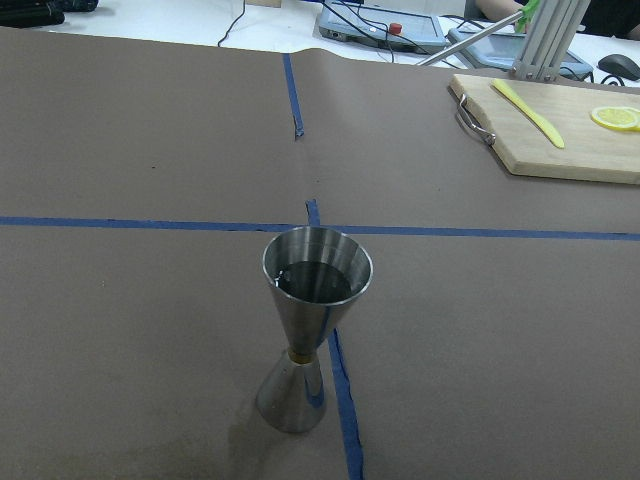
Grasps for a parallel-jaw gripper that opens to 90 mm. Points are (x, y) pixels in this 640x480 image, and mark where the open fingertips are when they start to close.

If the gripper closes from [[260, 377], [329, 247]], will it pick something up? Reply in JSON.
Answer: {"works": true}

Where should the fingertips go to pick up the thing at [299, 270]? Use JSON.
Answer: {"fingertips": [[236, 292], [383, 320]]}

